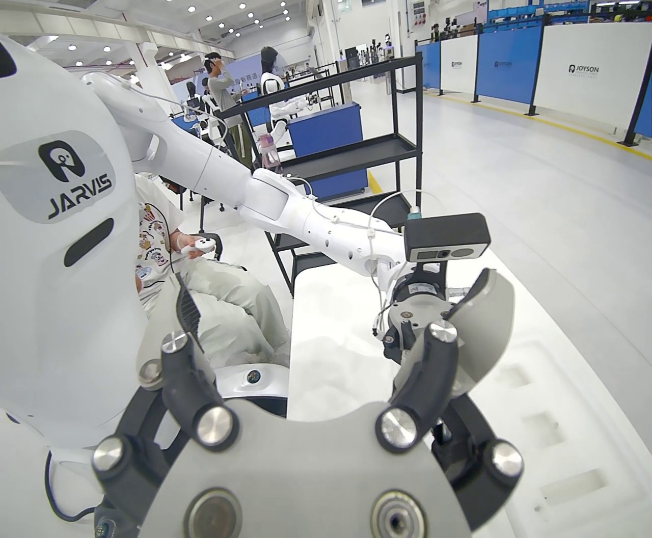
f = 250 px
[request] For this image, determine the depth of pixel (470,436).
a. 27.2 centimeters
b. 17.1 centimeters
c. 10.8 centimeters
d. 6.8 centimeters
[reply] d
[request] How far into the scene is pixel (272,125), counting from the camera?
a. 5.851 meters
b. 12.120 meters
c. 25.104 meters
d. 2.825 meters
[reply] d
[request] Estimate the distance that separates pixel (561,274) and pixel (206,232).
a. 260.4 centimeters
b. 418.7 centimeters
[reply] a
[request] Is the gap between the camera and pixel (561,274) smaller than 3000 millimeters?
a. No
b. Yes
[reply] b
